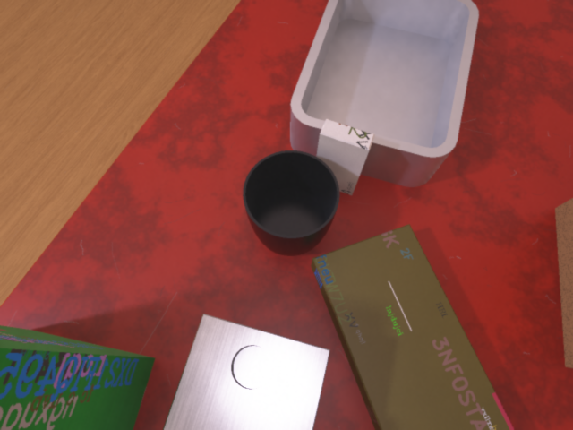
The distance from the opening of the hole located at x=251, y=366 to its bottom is 0.9 centimeters.
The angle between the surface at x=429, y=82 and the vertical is 90 deg.
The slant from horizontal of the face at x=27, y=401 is 90 deg.
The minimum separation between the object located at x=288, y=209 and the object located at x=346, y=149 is 0.7 centimeters.
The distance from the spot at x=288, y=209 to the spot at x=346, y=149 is 6.4 centimeters.
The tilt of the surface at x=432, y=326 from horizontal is 0 deg.
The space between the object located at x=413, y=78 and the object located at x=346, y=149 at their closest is 0.6 centimeters.
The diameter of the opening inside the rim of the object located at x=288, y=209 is 5.4 centimeters.
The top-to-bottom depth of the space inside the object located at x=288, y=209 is 4.4 centimeters.
